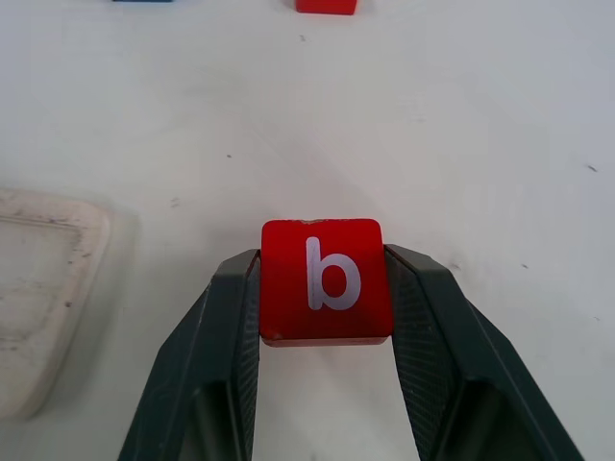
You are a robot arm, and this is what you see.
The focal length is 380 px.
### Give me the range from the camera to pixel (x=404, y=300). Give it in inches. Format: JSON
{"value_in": 3.3}

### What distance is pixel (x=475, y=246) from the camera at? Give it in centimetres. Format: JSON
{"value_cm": 13.5}

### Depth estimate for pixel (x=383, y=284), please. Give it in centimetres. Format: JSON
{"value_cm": 9.4}

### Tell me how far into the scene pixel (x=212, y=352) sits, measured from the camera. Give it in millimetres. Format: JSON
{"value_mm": 62}

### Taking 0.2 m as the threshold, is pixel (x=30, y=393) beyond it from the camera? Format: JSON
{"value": false}

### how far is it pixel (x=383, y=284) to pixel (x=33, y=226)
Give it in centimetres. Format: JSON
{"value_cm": 10.9}

